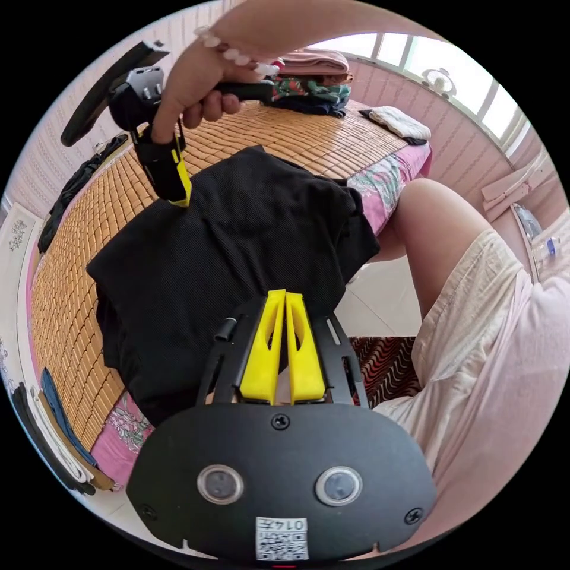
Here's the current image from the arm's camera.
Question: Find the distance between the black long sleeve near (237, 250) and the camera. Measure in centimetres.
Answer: 20.0 centimetres.

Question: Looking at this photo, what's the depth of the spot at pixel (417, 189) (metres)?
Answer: 0.269 metres.

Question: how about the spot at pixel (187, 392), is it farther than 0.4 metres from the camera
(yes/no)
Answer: No.

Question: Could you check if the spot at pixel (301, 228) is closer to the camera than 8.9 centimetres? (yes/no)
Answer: No.

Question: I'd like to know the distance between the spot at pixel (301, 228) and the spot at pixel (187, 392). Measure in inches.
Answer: 9.9 inches.

